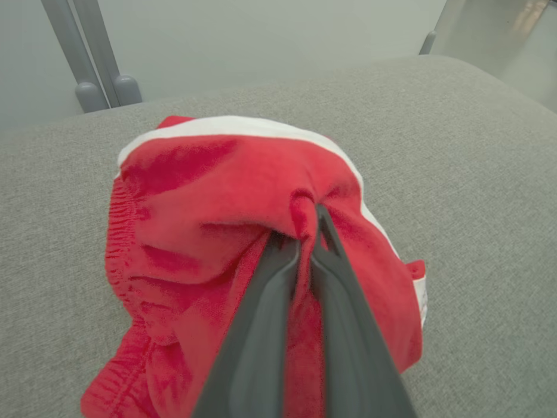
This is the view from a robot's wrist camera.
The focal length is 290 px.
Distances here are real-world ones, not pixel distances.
A straight line from pixel [366, 169] to pixel [413, 86] would be 218mm long.
The range from the camera to pixel [27, 49] is 461mm.
Seen from the camera, pixel [413, 86] lies at a depth of 394mm.
Relative to the camera, pixel [366, 169] sits at a depth of 265mm.
